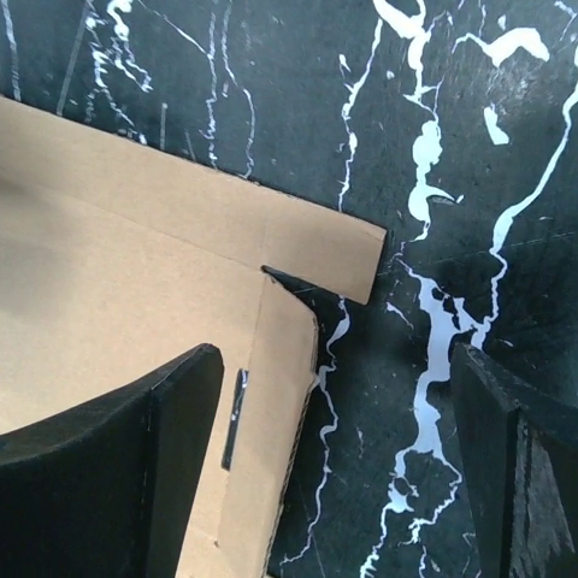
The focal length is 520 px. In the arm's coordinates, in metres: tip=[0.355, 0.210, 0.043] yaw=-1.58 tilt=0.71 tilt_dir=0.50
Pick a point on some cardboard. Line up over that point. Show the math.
Cardboard: pixel (127, 240)
Going straight down, the gripper lands at: (367, 326)
Offset right in the image ≈ -0.098 m
Offset up in the image ≈ 0.023 m
Image right, in the arm's axes = (cos(yaw), sin(yaw)) = (cos(-1.58), sin(-1.58)) = (-0.009, -1.000)
Image up, in the arm's axes = (-sin(yaw), cos(yaw)) = (1.000, -0.009)
Move = offset right * image right + offset up * image up = -0.098 * (-0.009, -1.000) + 0.023 * (1.000, -0.009) = (0.024, 0.098) m
New position = tip + move = (0.355, 0.210) + (0.024, 0.098) = (0.379, 0.308) m
Distance to move = sqrt(0.024^2 + 0.098^2) = 0.101 m
Lined up before the move (within 0.02 m)? 0.101 >= 0.02, so no
